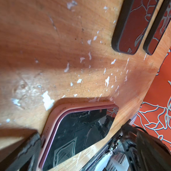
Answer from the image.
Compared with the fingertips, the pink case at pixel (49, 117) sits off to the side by 3.6 cm to the left.
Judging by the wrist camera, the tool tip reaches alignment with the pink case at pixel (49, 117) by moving up.
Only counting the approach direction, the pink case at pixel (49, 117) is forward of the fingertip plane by 0.9 cm.
